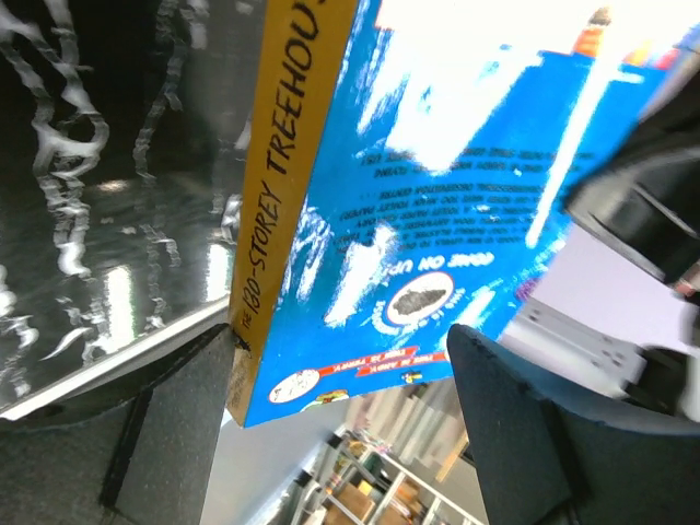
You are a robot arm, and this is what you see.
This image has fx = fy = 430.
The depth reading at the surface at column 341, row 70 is 82 mm.
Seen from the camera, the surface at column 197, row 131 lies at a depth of 234 mm.
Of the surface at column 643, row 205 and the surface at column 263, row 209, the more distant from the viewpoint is the surface at column 643, row 205.
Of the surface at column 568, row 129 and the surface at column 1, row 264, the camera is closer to the surface at column 568, row 129.
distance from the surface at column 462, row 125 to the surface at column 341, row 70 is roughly 43 mm
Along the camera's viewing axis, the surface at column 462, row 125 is 112 mm out.
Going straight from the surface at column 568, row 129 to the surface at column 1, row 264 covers 227 mm.
